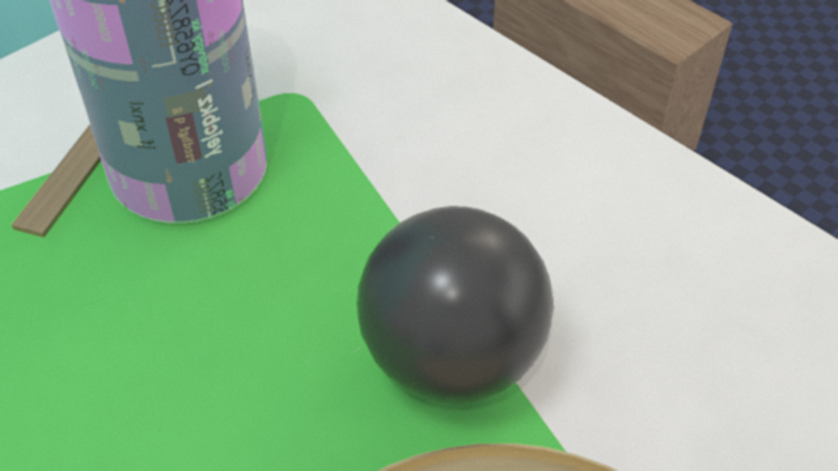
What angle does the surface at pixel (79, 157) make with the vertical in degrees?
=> 90
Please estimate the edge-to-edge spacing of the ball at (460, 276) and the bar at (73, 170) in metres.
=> 0.142
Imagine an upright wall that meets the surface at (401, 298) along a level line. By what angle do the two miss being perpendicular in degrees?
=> 48
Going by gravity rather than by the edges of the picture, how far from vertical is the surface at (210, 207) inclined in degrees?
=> 0
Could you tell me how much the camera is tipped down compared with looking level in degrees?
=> 49
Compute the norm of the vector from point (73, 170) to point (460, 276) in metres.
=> 0.200
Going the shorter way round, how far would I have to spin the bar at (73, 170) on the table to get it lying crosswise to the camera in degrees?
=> 73
